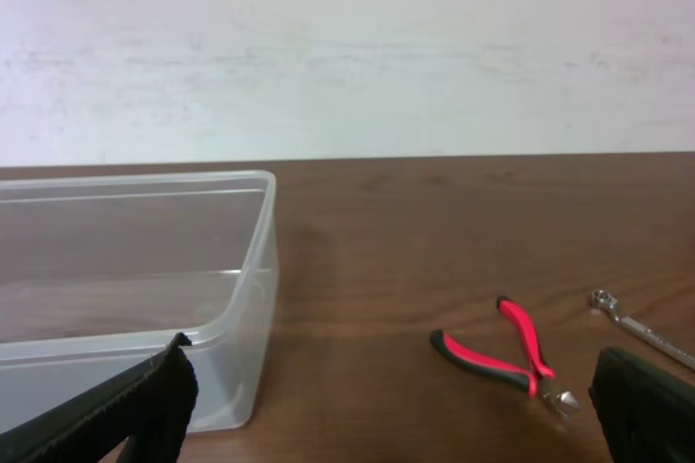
[INFO] fingertip distance (the silver wrench): 0.313 meters
